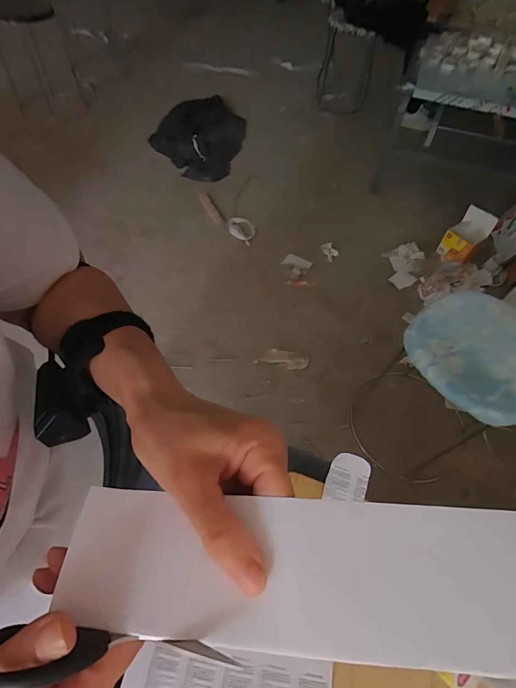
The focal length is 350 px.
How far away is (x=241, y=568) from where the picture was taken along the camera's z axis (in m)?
0.157

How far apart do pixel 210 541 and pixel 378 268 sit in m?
1.324

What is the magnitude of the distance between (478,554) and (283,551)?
8.7 cm

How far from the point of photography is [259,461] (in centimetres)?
17.9

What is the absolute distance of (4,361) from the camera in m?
0.236

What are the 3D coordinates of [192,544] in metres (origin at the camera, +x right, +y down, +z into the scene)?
(-0.032, 0.098, 0.173)

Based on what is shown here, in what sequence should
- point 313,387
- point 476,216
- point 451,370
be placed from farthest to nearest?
point 476,216, point 313,387, point 451,370

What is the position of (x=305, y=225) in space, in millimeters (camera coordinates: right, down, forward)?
(198, -490, 1462)

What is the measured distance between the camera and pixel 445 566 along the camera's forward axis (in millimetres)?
157

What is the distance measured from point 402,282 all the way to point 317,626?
52.27 inches

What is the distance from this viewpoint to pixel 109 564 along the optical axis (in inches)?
6.59

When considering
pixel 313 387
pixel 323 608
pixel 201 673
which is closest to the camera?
pixel 323 608

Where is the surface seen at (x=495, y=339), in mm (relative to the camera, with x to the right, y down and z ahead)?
(479, -9, 716)

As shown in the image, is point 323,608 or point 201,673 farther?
point 201,673

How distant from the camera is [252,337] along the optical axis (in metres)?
1.260

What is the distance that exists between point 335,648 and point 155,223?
1447 millimetres

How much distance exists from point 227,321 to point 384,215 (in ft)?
2.426

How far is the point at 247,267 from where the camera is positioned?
135.4 centimetres

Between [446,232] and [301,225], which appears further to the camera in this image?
[301,225]

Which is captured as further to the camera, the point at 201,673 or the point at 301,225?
the point at 301,225

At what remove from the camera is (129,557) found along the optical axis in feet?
0.558

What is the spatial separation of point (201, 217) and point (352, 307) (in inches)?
31.93

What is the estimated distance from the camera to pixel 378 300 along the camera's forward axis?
1245 mm
